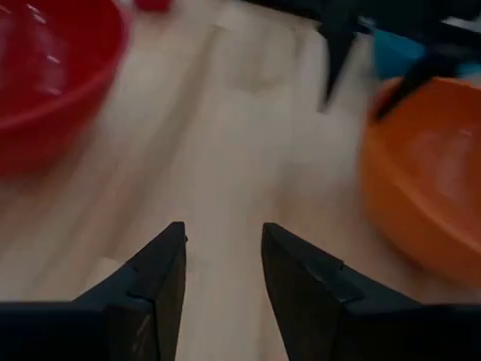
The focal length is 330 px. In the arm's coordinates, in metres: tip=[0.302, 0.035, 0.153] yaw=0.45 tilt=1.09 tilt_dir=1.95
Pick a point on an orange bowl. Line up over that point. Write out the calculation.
Orange bowl: pixel (440, 159)
Spot straight below the gripper: (185, 360)
Error right in the picture ~ 0.239 m
Error up in the picture ~ 0.171 m
Picture right, in the arm's axes = (cos(yaw), sin(yaw)) = (cos(0.45), sin(0.45)) = (0.900, 0.435)
Picture up, in the arm's axes = (-sin(yaw), cos(yaw)) = (-0.435, 0.900)
Move = error right * picture right + error up * picture up = 0.239 * (0.900, 0.435) + 0.171 * (-0.435, 0.900) = (0.141, 0.258) m
New position = tip + move = (0.302, 0.035) + (0.141, 0.258) = (0.443, 0.293) m
Length of the move = sqrt(0.141**2 + 0.258**2) = 0.294 m
Lined up to begin with (within 0.02 m)? 0.294 >= 0.02, so no
